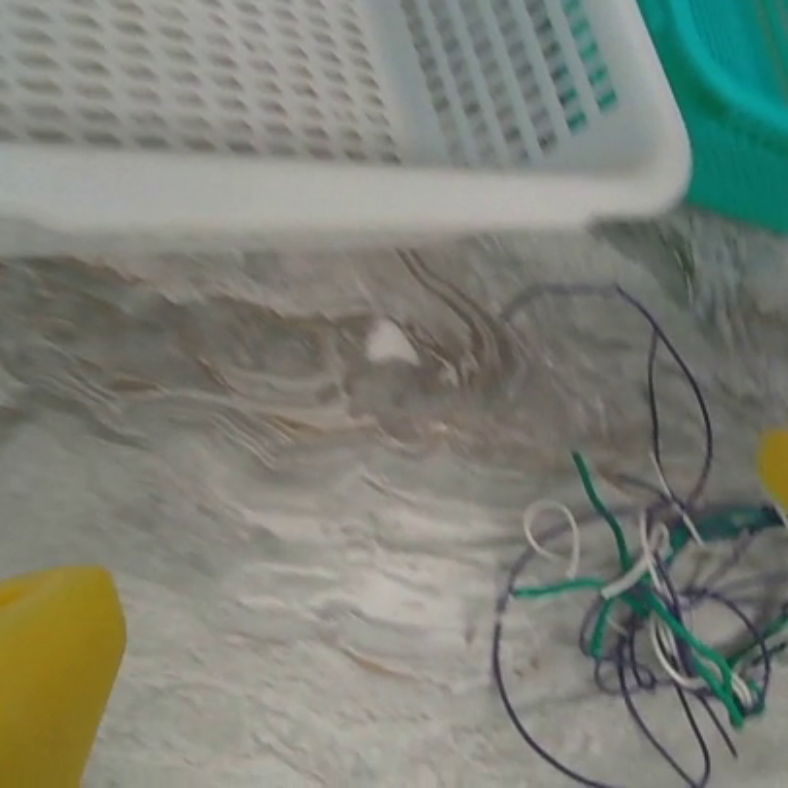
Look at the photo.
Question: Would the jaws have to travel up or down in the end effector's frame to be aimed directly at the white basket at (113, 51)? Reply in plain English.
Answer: In the gripper frame, pointing straight at the white basket at (113, 51) requires the gripper to move up.

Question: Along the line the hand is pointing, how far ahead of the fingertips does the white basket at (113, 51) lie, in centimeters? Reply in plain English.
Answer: To be level with the white basket at (113, 51), the gripper must still advance 20.9 centimeters.

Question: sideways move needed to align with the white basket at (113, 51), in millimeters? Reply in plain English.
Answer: The arm's lateral step to align the jaws with the white basket at (113, 51) is 132 millimeters left.

